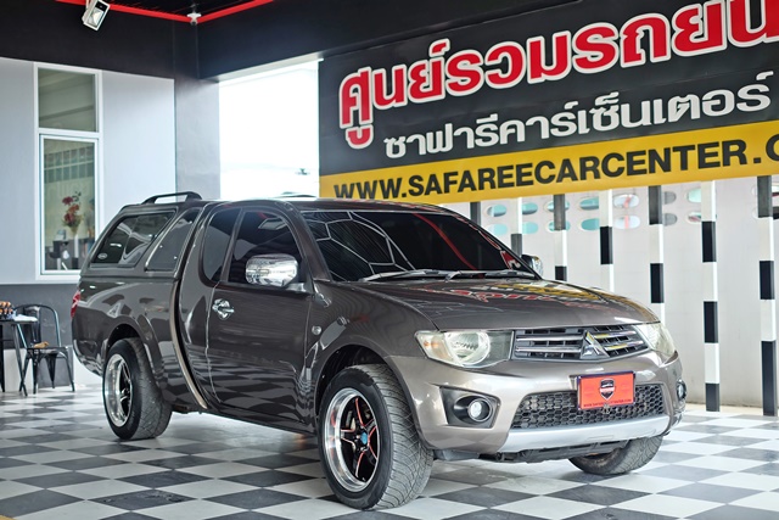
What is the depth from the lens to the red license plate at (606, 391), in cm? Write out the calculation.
Edge pixels: (577, 393), (635, 388)
True size across the view ~ 26.8 cm
Apparent size = sqrt((635 - 577)**2 + (393 - 388)**2) = 58 px
Focal length ~ 1150 px
Distance from the camera = focal length * true size / apparent size = 1150 * 26.8 / 58 = 531.4 cm
